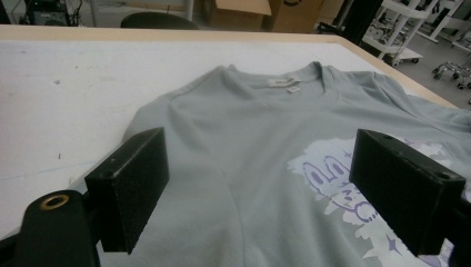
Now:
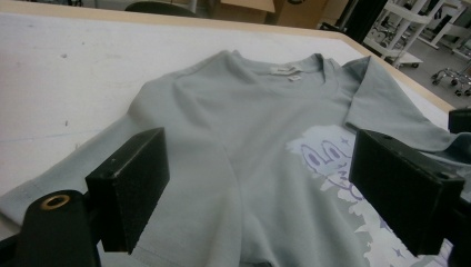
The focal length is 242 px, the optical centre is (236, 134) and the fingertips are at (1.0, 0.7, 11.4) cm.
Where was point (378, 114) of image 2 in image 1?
[380, 122]
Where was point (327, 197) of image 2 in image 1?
[331, 221]
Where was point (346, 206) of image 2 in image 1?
[352, 230]
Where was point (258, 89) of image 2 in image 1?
[256, 104]
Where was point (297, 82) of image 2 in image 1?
[296, 94]
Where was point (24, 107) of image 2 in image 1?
[17, 141]
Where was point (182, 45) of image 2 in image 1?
[177, 62]
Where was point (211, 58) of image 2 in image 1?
[207, 75]
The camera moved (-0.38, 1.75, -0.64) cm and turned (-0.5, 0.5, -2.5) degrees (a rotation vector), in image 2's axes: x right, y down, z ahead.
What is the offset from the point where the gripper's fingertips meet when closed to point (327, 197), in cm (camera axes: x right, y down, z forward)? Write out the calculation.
Same point in image 1: (331, 221)
Lens distortion: small
Without the rotation = (331, 221) rotated by (0.5, -0.5, 2.5) degrees = (324, 222)
Parallax in y = 222 - 197 = 25 px
Pixels from centre = 222 - 134 = 88 px
Depth = (focal length * move down - pixels from centre * move ahead) / parallax = (242 * 1.75 - 88 * (-0.64)) / 25 = (423.5 - (-56.32)) / 25 = 479.82 / 25 = 19.2 cm
Right of the camera = (x - centre x) * depth / focal length = (327 - 236) * 19.2 / 242 = 7.2 cm
Down from the camera = (y - centre y) * depth / focal length = (197 - 134) * 19.2 / 242 = 5.0 cm
From the fingertips = (right, down, depth) - fingertips = (7.2, 5.0, 19.2) - (1.0, 0.7, 11.4) = (6.2, 4.3, 7.8) cm
If I closed now, would that point be between the fingertips? no
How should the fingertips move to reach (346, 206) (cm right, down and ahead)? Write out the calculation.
Same point in image 1: (352, 230)
Lens distortion: small
Without the rotation = (352, 230) rotated by (0.5, -0.5, 2.5) degrees = (345, 232)
Parallax in y = 232 - 206 = 26 px
Pixels from centre = 232 - 134 = 98 px
Depth = (focal length * move down - pixels from centre * move ahead) / parallax = (242 * 1.75 - 98 * (-0.64)) / 26 = (423.5 - (-62.72)) / 26 = 486.22 / 26 = 18.7 cm
Right of the camera = (x - centre x) * depth / focal length = (346 - 236) * 18.7 / 242 = 8.5 cm
Down from the camera = (y - centre y) * depth / focal length = (206 - 134) * 18.7 / 242 = 5.6 cm
From the fingertips = (right, down, depth) - fingertips = (8.5, 5.6, 18.7) - (1.0, 0.7, 11.4) = (7.5, 4.9, 7.3) cm
If I closed now, would that point be between the fingertips? no
